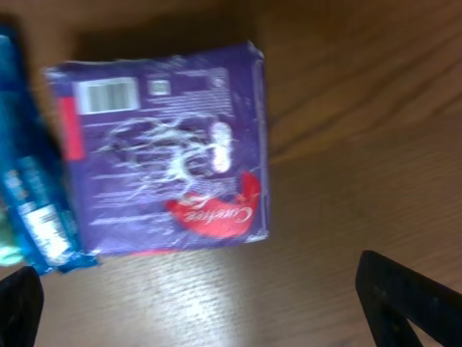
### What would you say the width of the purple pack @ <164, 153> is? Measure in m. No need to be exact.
0.12

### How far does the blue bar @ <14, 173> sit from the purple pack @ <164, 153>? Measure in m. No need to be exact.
0.10

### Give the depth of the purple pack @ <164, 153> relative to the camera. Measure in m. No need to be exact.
0.18

